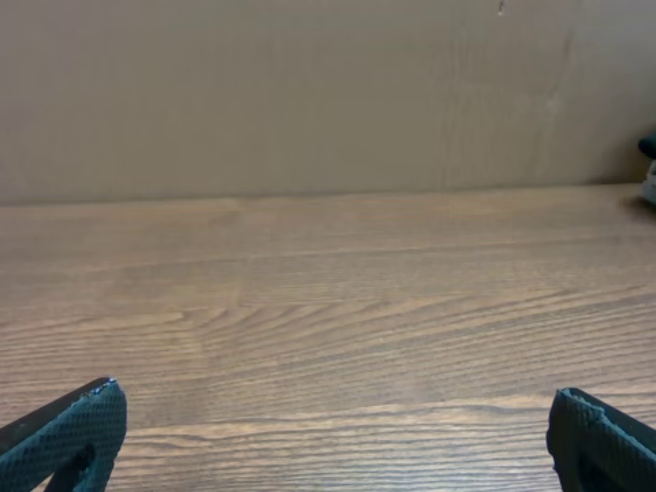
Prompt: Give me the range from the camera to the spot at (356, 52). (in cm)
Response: 52.7 cm, roughly.

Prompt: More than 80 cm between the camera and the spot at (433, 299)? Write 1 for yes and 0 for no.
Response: 0

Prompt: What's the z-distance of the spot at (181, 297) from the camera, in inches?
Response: Maybe 16.3 in.

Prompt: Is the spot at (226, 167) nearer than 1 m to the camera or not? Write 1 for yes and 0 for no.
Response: 1

